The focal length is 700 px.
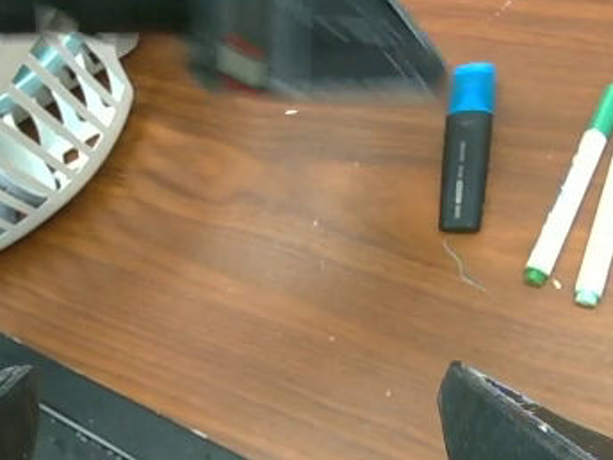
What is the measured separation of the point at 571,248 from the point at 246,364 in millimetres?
203

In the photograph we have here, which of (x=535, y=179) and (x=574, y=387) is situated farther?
(x=535, y=179)

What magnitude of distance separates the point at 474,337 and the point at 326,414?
9.6cm

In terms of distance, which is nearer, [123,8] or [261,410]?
[123,8]

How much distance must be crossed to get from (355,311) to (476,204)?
94 mm

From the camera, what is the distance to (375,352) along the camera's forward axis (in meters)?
0.418

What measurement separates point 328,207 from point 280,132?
0.233 feet

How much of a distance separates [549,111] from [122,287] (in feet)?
0.997

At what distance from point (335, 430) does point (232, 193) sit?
0.181m

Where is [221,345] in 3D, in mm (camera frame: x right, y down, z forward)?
(-56, 75, 453)

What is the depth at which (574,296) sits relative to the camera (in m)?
0.391

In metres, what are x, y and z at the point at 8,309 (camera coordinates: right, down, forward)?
(-0.234, 0.061, 0.528)

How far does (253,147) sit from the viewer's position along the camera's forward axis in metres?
0.502

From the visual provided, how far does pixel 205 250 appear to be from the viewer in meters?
0.485

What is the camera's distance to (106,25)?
0.891 feet

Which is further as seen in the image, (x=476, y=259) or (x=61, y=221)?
(x=61, y=221)

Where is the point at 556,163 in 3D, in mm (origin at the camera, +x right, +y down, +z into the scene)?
(144, -38, 424)

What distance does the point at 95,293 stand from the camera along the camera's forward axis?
0.504 meters

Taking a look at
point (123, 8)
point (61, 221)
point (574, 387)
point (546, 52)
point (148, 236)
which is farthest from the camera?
point (61, 221)

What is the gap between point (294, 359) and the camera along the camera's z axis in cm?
43.3

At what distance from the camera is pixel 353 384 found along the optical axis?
41.5 centimetres

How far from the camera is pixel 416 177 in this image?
0.451 meters

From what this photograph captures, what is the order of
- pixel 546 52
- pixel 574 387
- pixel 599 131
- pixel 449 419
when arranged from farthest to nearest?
pixel 546 52 → pixel 599 131 → pixel 574 387 → pixel 449 419
